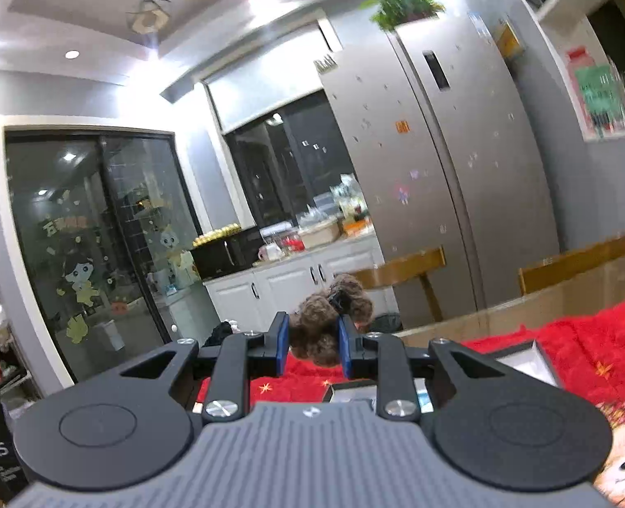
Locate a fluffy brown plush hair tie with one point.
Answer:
(326, 324)

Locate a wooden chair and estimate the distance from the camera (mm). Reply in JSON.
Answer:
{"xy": [402, 266], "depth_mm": 1132}

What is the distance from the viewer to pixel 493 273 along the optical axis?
1.328 m

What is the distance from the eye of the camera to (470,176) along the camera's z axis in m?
1.264

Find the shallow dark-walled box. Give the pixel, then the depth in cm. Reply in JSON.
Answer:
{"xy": [539, 354], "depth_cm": 31.6}

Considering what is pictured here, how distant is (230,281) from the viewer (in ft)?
7.222

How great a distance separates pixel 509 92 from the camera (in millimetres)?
1097

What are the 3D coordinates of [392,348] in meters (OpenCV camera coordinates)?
(0.024, 0.028, 0.086)

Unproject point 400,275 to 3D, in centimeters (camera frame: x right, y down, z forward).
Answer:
(33.4, 8.3, 114.0)

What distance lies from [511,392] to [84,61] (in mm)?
2423

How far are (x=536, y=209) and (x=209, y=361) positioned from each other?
1.596 m

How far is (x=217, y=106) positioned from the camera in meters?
2.349

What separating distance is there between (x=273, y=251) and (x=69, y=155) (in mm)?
1606

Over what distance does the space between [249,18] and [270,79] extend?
0.561 metres

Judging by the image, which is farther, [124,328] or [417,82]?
[124,328]

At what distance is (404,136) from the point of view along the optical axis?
130.6cm

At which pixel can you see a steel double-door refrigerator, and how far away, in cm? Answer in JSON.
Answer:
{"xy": [431, 182], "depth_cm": 132.6}

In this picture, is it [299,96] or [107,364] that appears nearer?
[107,364]

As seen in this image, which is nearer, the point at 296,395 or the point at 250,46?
the point at 296,395

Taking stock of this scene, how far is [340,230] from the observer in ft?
6.952

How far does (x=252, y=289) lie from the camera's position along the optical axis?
216.0cm
